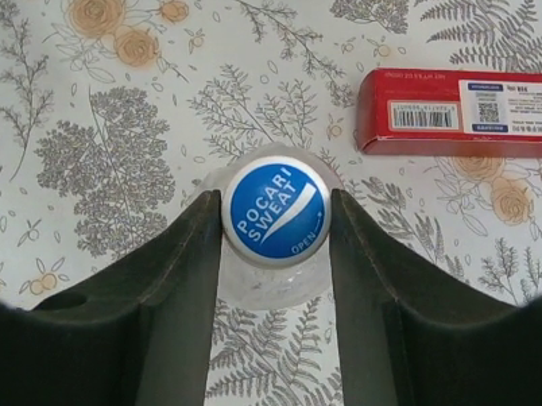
<question>fingers to the blue-and-white cap at (275, 209) how far
In mm, please.</question>
<answer>Roughly 7 millimetres</answer>
